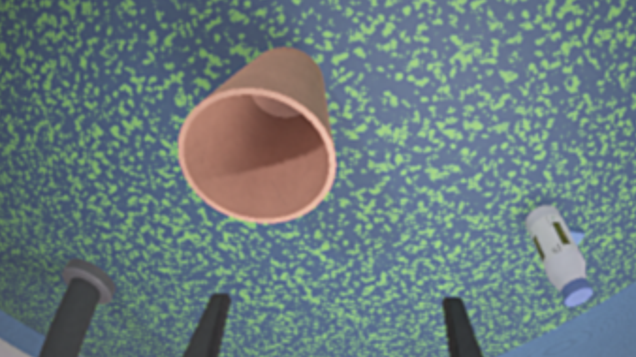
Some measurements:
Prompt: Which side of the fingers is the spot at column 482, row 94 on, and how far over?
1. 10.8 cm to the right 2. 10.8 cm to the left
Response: 1

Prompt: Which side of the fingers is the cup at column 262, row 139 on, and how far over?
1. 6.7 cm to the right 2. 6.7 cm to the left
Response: 2

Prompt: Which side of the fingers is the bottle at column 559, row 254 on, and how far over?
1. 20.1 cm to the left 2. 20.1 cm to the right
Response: 2

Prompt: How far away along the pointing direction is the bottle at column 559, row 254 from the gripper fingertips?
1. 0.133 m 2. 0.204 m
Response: 1

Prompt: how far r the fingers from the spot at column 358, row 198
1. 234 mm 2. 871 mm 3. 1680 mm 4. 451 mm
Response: 1

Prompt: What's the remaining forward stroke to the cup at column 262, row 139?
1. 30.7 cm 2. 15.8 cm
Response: 2

